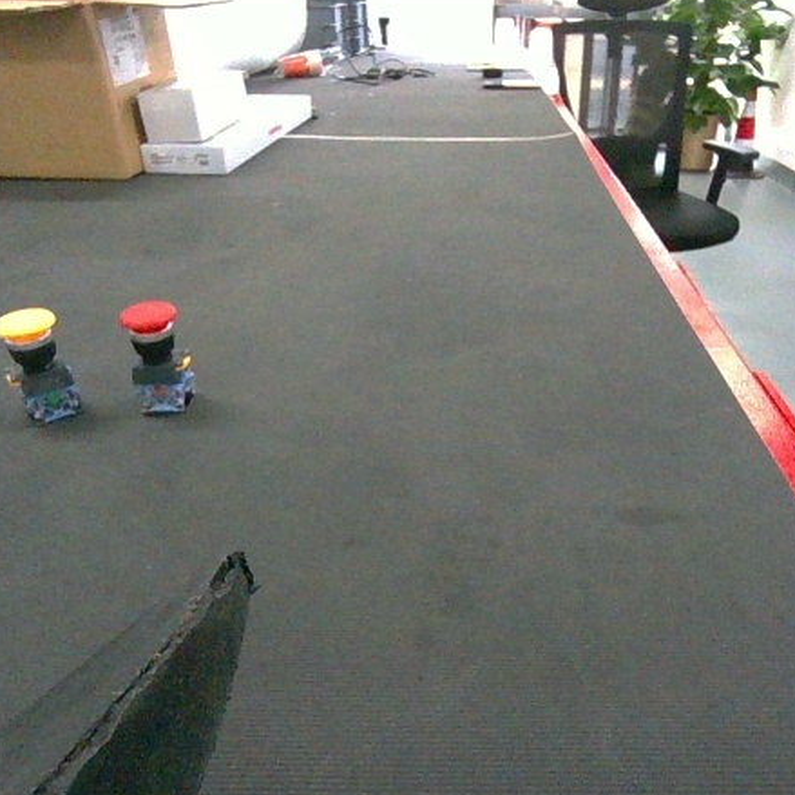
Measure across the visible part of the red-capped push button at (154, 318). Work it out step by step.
Real span ≈ 3.7 cm
Edges: (120, 318), (174, 318)
Span in the image = 174 − 120 = 54 px
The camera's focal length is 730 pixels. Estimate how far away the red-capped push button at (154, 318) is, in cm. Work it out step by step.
Distance = focal length × real span ÷ span in the image = 730 × 3.7 ÷ 54 = 50.0 cm
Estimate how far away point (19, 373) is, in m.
0.512
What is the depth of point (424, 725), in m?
0.327
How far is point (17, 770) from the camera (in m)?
0.063
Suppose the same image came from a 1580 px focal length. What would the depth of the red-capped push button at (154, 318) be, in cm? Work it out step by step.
Distance = focal length × real span ÷ span in the image = 1580 × 3.7 ÷ 54 = 108.3 cm
